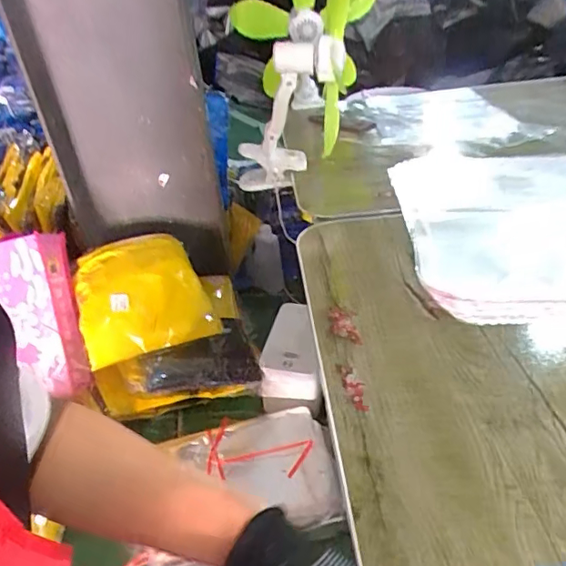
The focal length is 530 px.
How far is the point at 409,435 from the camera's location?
50.4 cm

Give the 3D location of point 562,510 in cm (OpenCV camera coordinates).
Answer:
(23.1, 18.8, 43.4)

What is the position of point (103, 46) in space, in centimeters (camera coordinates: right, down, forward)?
(-30.6, -40.2, 89.7)

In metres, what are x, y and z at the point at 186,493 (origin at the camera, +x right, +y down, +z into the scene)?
(-0.063, 0.138, 0.345)

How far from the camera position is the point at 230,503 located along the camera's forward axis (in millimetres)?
337

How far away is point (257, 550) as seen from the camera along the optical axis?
1.043ft

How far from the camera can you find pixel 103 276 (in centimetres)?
97.5

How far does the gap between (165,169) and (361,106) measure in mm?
421

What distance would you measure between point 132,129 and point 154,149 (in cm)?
5.4

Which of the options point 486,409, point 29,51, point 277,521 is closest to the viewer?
point 277,521

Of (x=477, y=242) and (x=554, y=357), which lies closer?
(x=554, y=357)

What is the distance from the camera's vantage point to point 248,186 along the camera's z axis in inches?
39.80

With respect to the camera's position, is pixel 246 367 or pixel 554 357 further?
pixel 246 367

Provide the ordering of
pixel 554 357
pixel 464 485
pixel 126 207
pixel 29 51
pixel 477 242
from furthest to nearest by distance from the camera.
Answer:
pixel 126 207, pixel 29 51, pixel 477 242, pixel 554 357, pixel 464 485

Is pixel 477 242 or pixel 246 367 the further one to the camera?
pixel 246 367

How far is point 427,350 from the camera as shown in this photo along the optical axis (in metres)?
0.600

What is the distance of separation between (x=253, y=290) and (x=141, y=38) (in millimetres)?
649

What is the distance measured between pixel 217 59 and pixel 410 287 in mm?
1823

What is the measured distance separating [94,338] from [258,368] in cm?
30.9

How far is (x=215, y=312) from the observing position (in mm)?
982

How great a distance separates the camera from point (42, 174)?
123.7cm

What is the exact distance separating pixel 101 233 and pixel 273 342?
0.445m

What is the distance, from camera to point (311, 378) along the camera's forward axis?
39.50 inches
